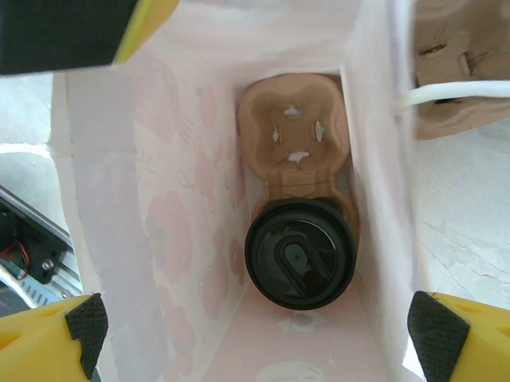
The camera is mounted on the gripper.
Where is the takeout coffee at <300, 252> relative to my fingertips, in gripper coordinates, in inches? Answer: 1.4 right, 2.9 down, 5.0 forward
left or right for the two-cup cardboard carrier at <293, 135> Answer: right
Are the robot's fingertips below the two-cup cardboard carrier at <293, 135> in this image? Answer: yes
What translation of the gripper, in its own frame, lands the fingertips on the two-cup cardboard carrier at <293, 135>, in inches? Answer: 1.7 right, 1.0 down, 10.7 forward
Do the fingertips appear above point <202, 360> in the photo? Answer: yes
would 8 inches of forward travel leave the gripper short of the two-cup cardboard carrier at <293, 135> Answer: yes
